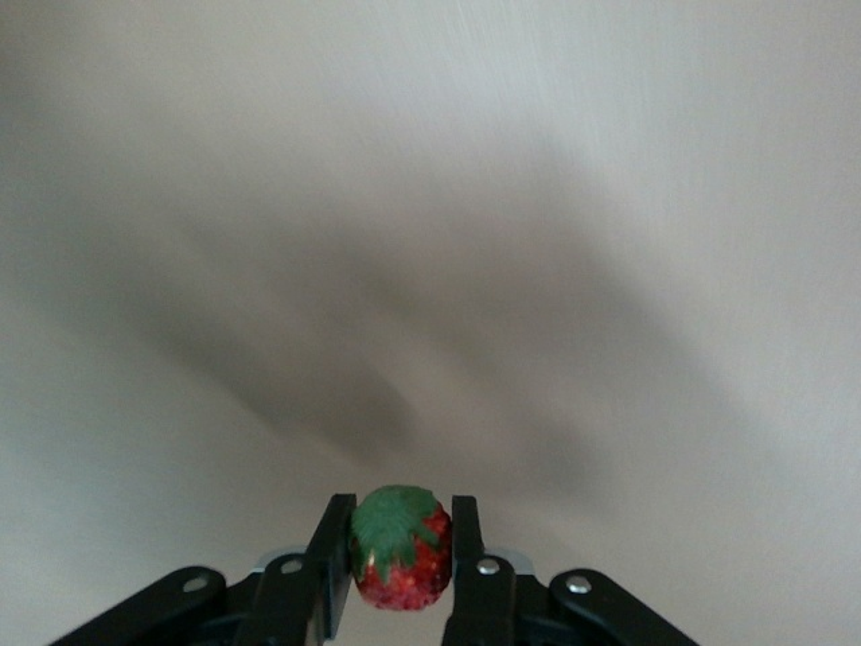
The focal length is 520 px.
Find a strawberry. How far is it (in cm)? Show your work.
Location: (398, 525)
Edges: (401, 486), (401, 608)
Apparent span = 608 − 486 = 122 px
Real span ≈ 3.0 cm
Distance from the camera = focal length × real span ÷ apparent span = 520 × 3.0 ÷ 122 = 12.8 cm
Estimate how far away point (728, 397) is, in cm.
16.4
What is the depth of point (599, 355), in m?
0.164
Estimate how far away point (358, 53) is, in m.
0.142
